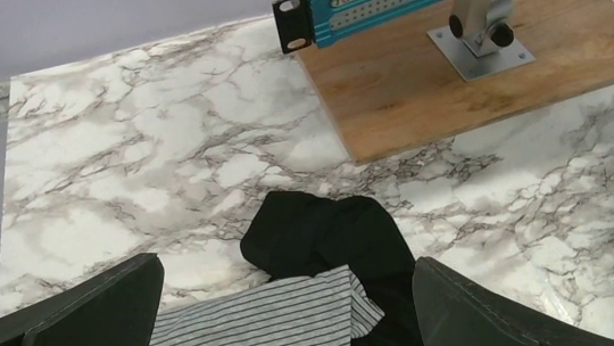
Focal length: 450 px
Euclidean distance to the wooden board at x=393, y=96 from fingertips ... 435 mm
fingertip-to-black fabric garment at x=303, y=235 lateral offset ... 12 mm to the right
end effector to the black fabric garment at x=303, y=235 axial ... 175 mm
